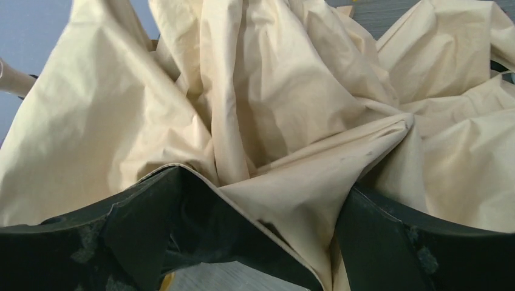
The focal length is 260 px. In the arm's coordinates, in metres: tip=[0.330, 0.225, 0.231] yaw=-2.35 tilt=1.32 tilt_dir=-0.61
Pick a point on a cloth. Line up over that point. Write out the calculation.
Cloth: pixel (297, 108)
Going straight down, the gripper lands at: (253, 176)
Error right in the image ≈ 0.038 m
Error up in the image ≈ 0.022 m
Image right, in the arm's axes = (cos(yaw), sin(yaw)) = (cos(-2.35), sin(-2.35)) = (-0.703, -0.711)
Image up, in the arm's axes = (-sin(yaw), cos(yaw)) = (0.711, -0.703)
Move = error right × image right + error up × image up = 0.038 × (-0.703, -0.711) + 0.022 × (0.711, -0.703) = (-0.011, -0.042) m
New position = tip + move = (0.330, 0.225) + (-0.011, -0.042) = (0.319, 0.183) m
Length of the move = √((-0.011)² + (-0.042)²) = 0.043 m
Lined up before the move (within 0.02 m)? 0.043 ≥ 0.02, so no
